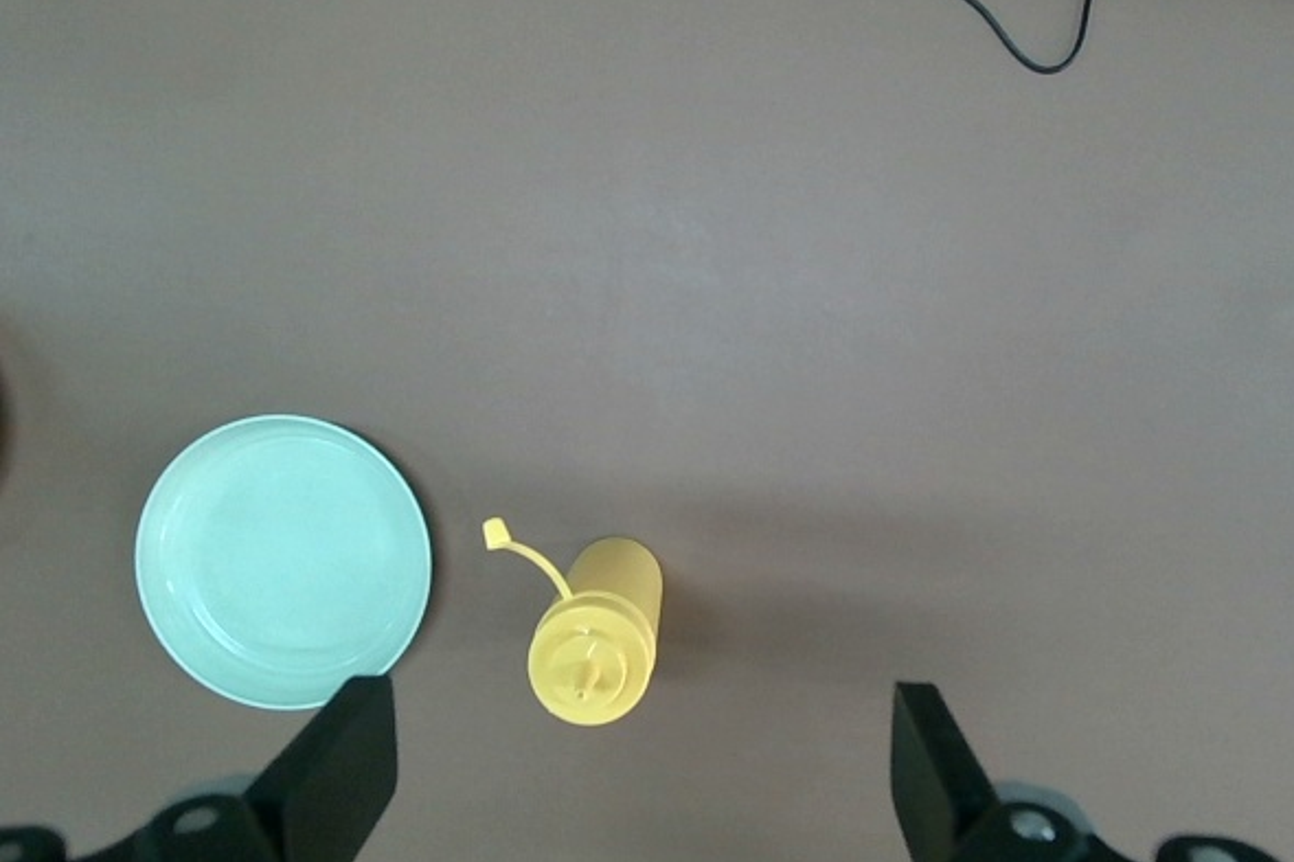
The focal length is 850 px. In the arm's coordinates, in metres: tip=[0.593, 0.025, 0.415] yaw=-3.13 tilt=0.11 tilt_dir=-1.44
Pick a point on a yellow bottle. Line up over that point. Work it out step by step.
Yellow bottle: at (593, 654)
Going straight down, the gripper lands at: (694, 476)
Gap right in the image ≈ -0.047 m
Gap up in the image ≈ -0.067 m
Image right, in the arm's axes = (cos(yaw), sin(yaw)) = (cos(-3.13), sin(-3.13)) = (-1.000, -0.012)
Image up, in the arm's axes = (-sin(yaw), cos(yaw)) = (0.012, -1.000)
Move = gap right × image right + gap up × image up = -0.047 × (-1.000, -0.012) + (-0.067) × (0.012, -1.000) = (0.046, 0.068) m
Goal = tip + move = (0.593, 0.025) + (0.046, 0.068) = (0.639, 0.093) m
Length of the move = √(0.046² + 0.068²) = 0.082 m
Already lined up (within 0.02 m)? 0.082 ≥ 0.02, so no
